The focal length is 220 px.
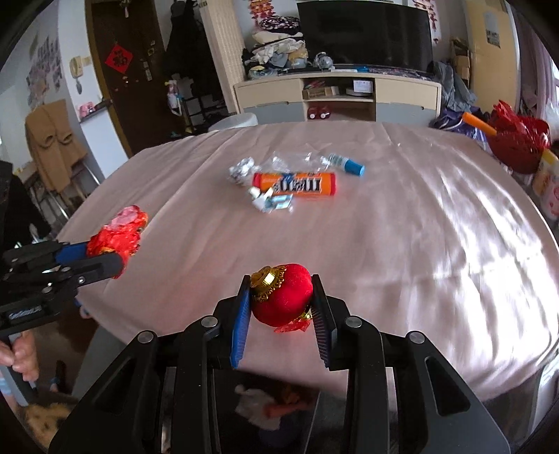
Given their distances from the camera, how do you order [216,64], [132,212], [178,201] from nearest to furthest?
[132,212] → [178,201] → [216,64]

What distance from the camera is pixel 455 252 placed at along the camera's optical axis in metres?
0.16

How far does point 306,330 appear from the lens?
14.4cm

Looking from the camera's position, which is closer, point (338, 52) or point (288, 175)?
point (288, 175)

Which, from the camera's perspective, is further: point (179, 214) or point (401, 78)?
point (401, 78)

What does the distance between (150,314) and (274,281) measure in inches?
6.01

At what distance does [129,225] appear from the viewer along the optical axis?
133 mm

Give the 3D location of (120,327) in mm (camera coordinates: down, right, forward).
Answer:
(102, -165, 162)

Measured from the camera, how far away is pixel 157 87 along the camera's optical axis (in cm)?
169.9

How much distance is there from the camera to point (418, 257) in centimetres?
16.8

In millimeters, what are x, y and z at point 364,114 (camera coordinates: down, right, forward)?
(-868, 647, 1354)

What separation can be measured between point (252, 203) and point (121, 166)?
1.976 ft

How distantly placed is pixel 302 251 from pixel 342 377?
11.7cm

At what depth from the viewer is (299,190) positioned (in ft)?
0.81

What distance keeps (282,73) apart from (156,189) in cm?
148.7

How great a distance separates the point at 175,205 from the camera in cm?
29.8

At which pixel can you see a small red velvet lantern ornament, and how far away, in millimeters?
[285,295], 96 millimeters

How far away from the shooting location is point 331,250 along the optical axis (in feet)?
0.64
